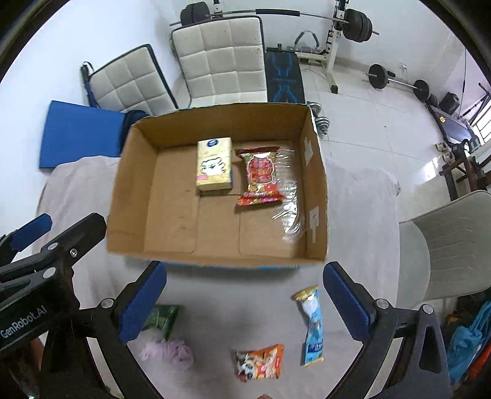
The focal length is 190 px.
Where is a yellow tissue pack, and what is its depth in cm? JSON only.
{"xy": [214, 164], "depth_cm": 32.3}
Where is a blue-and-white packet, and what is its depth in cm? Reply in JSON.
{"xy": [311, 325], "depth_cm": 26.9}
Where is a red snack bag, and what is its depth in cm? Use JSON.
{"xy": [261, 175], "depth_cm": 32.3}
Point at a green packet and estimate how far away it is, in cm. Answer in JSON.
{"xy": [161, 319], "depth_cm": 29.0}
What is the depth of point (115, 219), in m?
0.266
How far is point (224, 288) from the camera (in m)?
0.310
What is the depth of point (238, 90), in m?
0.815
